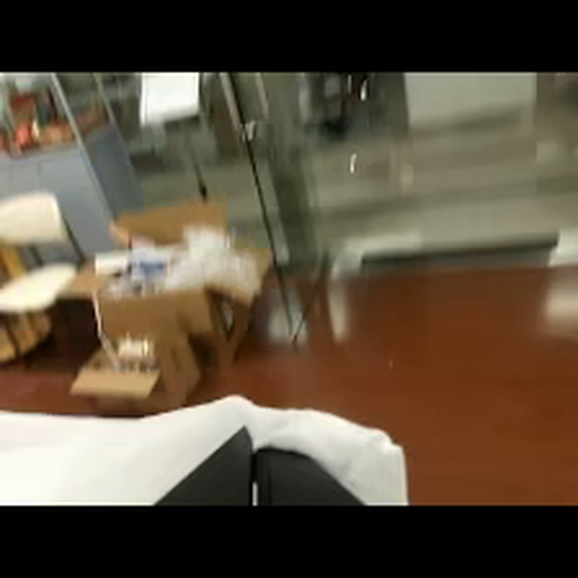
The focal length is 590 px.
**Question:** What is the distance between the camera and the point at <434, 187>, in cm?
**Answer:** 317.8

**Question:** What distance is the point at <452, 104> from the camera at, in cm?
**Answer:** 293.5

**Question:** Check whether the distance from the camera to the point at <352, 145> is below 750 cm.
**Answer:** Yes

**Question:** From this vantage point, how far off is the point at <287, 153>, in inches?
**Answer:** 127.1

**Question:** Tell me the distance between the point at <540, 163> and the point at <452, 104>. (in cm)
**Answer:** 54.9

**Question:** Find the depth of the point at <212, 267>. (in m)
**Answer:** 2.153

